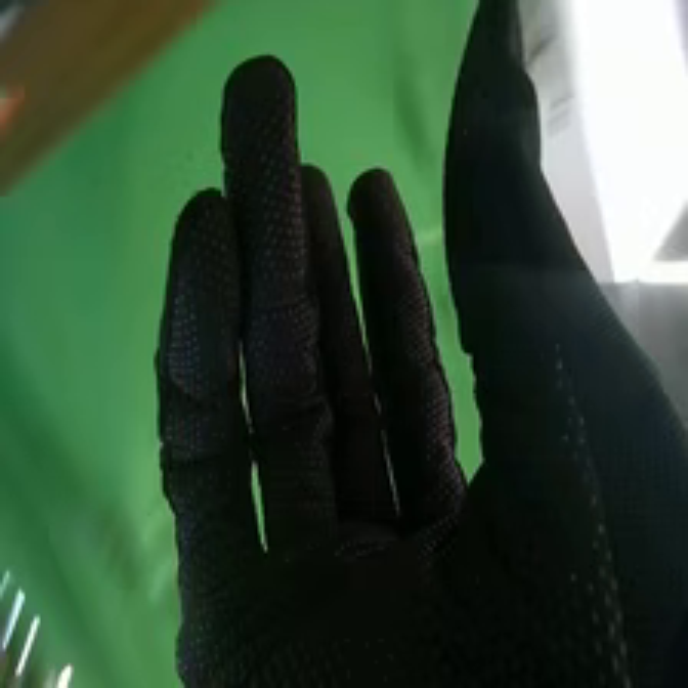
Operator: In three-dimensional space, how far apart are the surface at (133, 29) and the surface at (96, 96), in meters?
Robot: ~0.060m
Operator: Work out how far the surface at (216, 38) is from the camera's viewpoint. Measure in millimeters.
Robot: ~395mm
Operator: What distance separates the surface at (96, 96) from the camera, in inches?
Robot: ~13.2in
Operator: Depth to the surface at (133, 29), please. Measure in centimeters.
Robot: ~31.3cm
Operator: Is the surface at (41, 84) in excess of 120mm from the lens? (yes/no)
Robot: Yes
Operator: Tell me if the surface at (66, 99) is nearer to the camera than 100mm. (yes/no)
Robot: No
